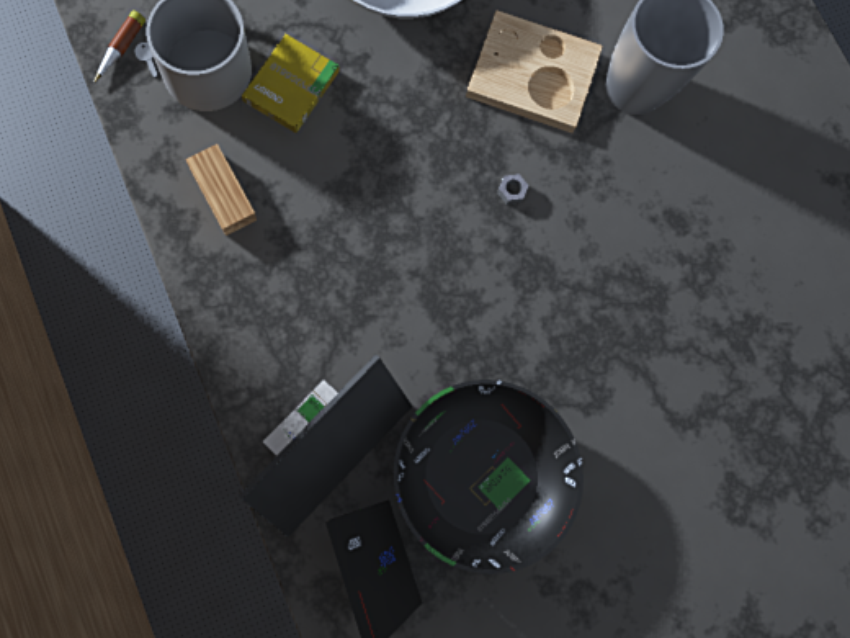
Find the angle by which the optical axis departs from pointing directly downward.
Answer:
12°
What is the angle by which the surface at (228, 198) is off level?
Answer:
0°
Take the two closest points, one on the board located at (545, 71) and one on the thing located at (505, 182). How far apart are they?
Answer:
7 cm
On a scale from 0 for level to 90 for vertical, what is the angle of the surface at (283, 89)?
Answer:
0°
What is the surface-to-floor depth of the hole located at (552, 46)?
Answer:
1 cm
